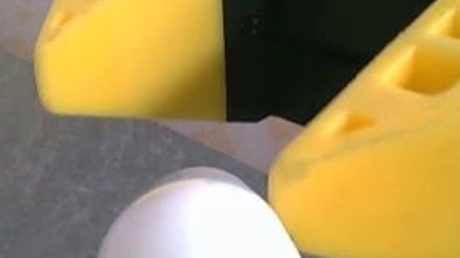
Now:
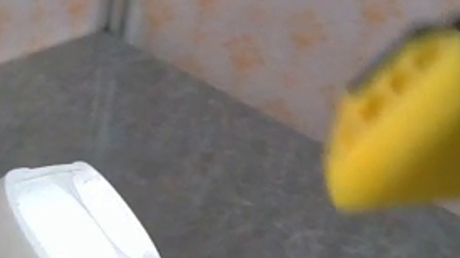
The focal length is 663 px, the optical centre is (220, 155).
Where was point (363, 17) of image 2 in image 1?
out of view
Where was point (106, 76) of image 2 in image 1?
out of view
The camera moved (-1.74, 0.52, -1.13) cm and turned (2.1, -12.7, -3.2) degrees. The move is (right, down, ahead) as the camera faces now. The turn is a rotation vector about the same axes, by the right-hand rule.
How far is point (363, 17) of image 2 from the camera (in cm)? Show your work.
In image 1: out of view, so can't triangulate
Depth by eye ≈ 74.4 cm
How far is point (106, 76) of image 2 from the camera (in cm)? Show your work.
In image 1: out of view, so can't triangulate
Depth by eye ≈ 78.4 cm
